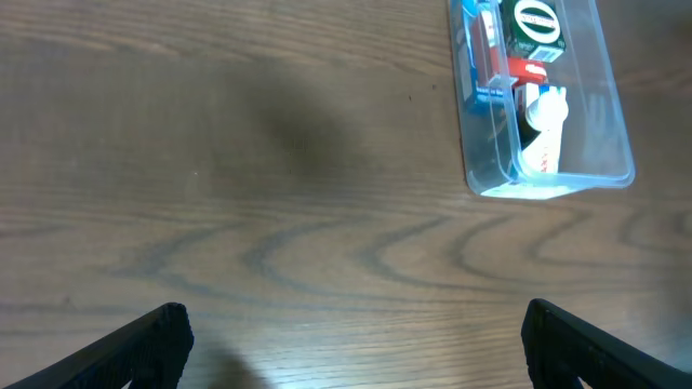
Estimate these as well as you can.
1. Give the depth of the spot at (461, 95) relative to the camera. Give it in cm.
From the lens, the spot at (461, 95) is about 42.3 cm away.
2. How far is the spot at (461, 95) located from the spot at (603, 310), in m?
Going straight from the spot at (461, 95) to the spot at (603, 310) covers 0.298 m.
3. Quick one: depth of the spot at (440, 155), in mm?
The spot at (440, 155) appears at a camera distance of 405 mm.
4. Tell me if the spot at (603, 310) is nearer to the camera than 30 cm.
No.
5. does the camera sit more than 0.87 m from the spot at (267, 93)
No.
